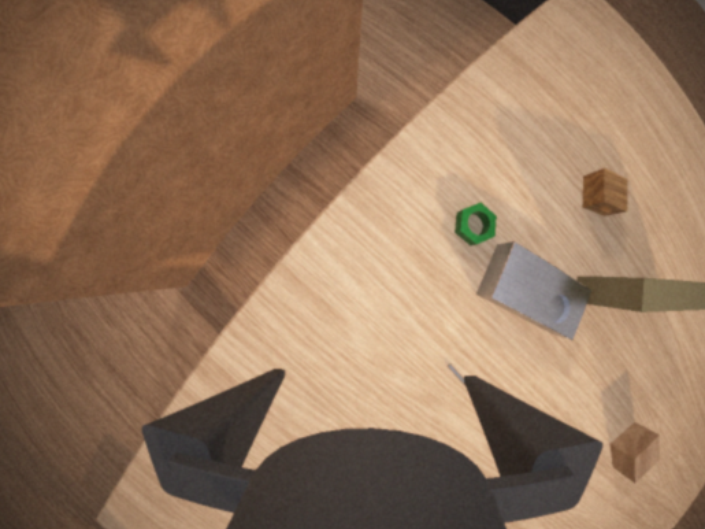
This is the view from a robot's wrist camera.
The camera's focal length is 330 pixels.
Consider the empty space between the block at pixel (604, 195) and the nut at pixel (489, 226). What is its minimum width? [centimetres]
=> 9.3 cm
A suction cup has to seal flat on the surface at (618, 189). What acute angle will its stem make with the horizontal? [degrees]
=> 90 degrees
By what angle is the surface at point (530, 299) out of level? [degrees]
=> 0 degrees
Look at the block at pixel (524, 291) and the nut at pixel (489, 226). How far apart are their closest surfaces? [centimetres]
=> 0.9 cm
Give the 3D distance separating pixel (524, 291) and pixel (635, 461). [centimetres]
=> 22.0 cm
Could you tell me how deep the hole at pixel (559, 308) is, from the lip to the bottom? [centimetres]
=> 0.7 cm
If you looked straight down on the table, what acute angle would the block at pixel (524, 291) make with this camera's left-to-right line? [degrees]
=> 25 degrees
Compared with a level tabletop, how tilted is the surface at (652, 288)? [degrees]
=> 0 degrees
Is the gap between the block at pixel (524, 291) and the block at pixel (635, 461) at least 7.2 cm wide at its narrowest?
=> yes
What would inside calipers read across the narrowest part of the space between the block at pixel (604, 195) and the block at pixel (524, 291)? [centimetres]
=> 6.7 cm
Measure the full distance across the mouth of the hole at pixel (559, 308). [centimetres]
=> 2.0 cm
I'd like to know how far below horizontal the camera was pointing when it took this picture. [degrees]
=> 89 degrees
